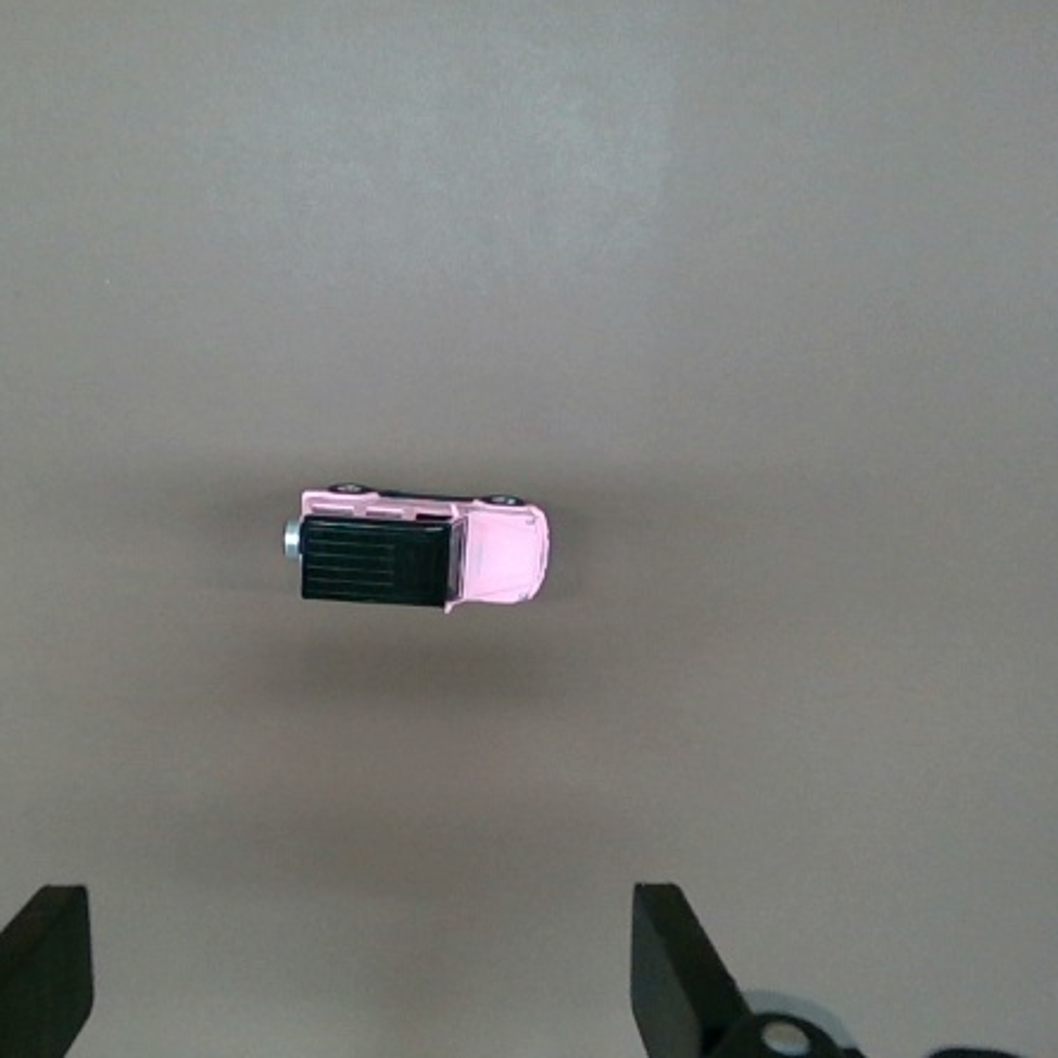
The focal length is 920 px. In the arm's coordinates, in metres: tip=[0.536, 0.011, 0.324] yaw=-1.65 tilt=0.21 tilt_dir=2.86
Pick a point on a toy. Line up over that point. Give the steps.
Toy: pixel (369, 545)
Spot straight below the gripper: (422, 523)
Error right in the picture ≈ -0.023 m
Error up in the picture ≈ -0.009 m
Picture right, in the arm's axes = (cos(yaw), sin(yaw)) = (cos(-1.65), sin(-1.65)) = (-0.079, -0.997)
Picture up, in the arm's axes = (-sin(yaw), cos(yaw)) = (0.997, -0.079)
Move = error right × picture right + error up × picture up = -0.023 × (-0.079, -0.997) + (-0.009) × (0.997, -0.079) = (-0.007, 0.024) m
Target = tip + move = (0.536, 0.011) + (-0.007, 0.024) = (0.529, 0.035) m
Distance to move = √((-0.007)² + 0.024²) = 0.025 m
Already lined up (within 0.02 m)? 0.025 ≥ 0.02, so no
